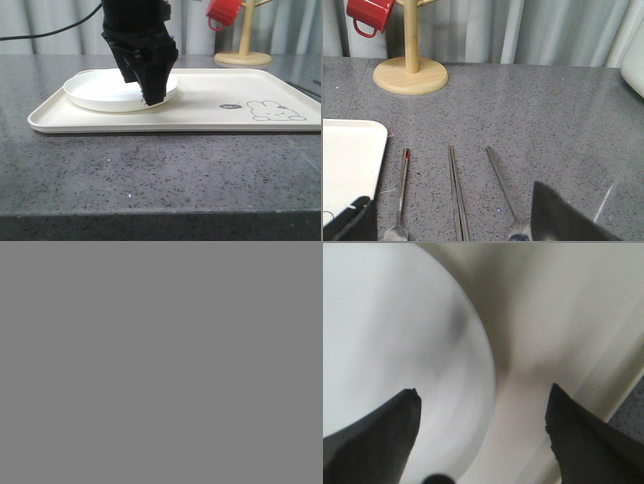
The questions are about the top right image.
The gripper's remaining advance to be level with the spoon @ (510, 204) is 20 centimeters.
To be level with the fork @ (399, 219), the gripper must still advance 17 centimeters.
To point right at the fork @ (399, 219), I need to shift 6 centimeters to the left and 13 centimeters down.
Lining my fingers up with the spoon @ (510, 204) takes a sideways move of 7 centimeters to the right.
